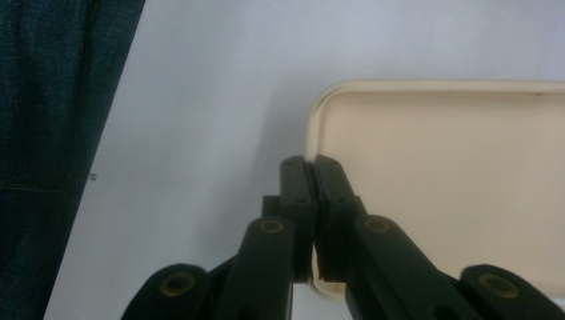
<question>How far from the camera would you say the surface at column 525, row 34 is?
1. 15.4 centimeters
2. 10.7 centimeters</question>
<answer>1</answer>
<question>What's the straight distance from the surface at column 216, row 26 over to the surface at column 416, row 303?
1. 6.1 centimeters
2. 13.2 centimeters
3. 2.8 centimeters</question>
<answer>2</answer>
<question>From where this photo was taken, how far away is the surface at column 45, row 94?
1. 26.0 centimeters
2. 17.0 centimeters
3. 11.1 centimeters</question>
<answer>2</answer>
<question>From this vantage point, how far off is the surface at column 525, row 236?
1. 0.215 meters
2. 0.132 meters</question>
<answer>2</answer>
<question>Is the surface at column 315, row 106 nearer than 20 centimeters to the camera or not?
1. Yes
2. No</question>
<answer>1</answer>
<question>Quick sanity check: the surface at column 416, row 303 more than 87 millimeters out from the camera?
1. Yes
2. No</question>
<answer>2</answer>
